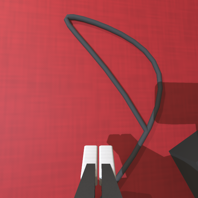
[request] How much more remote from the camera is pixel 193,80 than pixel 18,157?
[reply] 4cm
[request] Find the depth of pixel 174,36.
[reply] 17cm
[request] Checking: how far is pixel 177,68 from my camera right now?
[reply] 16cm
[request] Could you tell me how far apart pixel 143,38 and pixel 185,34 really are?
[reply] 6cm
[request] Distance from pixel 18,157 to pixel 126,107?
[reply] 12cm
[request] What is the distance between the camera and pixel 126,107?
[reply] 15cm
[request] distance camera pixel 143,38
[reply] 16cm
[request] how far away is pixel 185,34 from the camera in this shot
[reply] 17cm
